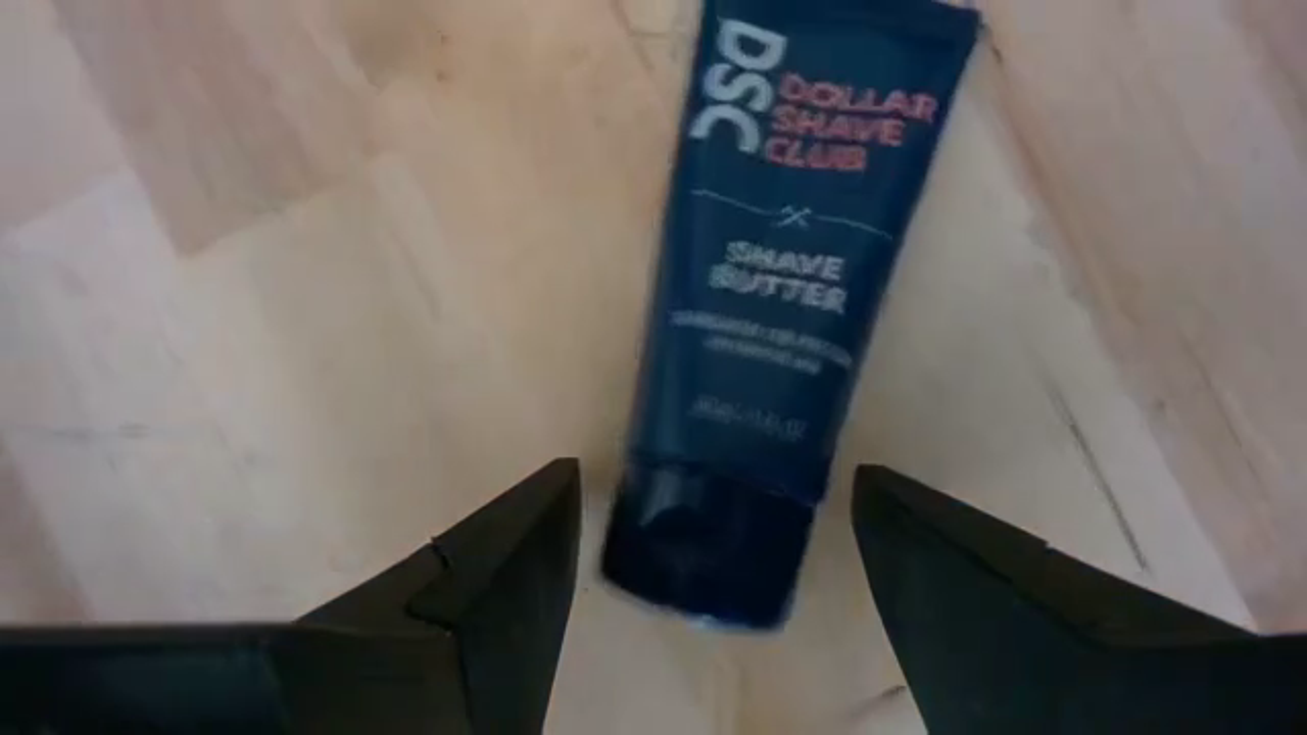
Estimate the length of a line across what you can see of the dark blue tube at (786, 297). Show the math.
Actual size ≈ 3.2 cm
Opposite edges: (659, 256), (873, 326)
Size in the image = sqrt((873 - 659)^2 + (326 - 256)^2) = 225 px
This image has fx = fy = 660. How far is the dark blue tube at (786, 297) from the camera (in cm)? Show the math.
Distance from the camera = focal length * actual size / size in the image = 660 * 3.2 / 225 = 9.4 cm
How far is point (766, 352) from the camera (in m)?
0.089
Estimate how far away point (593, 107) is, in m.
0.111
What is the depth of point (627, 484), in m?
0.093
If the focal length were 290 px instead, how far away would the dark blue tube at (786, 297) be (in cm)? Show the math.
Distance from the camera = focal length * actual size / size in the image = 290 * 3.2 / 225 = 4.1 cm
